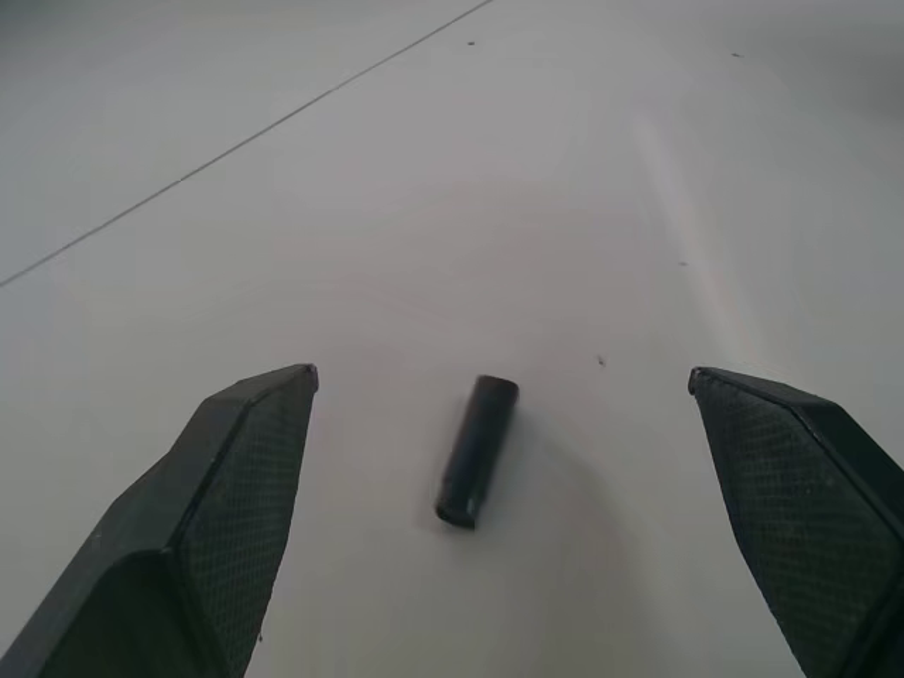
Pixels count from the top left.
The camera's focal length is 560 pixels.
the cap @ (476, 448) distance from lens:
11.6 centimeters
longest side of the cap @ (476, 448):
3.3 centimeters
